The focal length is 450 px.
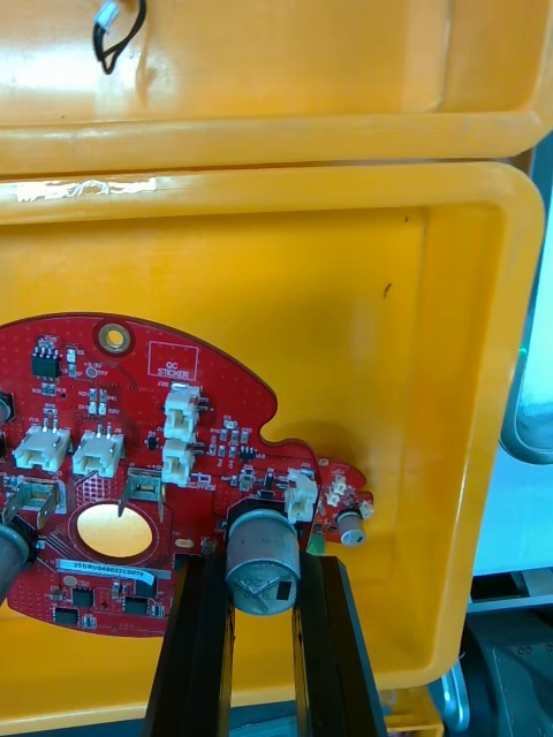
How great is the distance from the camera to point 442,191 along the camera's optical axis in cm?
16.8

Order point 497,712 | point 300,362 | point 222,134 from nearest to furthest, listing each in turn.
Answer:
1. point 222,134
2. point 300,362
3. point 497,712

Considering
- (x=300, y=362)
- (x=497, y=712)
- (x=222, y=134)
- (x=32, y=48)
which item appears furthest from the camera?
(x=497, y=712)

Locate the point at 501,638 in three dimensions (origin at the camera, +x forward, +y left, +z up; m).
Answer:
(0.590, -0.312, -0.371)

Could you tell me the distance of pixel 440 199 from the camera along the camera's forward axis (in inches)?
6.67

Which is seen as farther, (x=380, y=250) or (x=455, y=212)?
(x=380, y=250)

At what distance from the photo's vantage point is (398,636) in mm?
299

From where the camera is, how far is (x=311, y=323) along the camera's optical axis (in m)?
0.25

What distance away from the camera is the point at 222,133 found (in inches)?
6.05

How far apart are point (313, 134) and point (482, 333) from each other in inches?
4.34

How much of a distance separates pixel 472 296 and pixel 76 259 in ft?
0.63

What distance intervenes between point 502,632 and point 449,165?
26.20 inches

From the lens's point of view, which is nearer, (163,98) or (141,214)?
(141,214)

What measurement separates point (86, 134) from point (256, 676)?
0.31 meters

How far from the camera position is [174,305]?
241 millimetres

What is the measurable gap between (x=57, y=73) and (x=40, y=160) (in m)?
0.07

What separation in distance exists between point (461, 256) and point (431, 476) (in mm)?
125

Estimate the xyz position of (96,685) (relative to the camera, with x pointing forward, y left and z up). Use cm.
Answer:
(27.4, 10.4, -20.1)

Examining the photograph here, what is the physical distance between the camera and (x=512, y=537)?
13.16 inches

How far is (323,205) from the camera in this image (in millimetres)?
167

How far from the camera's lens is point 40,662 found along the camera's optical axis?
28.5 centimetres

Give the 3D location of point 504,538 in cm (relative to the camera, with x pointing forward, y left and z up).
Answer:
(33.4, -17.8, -13.5)
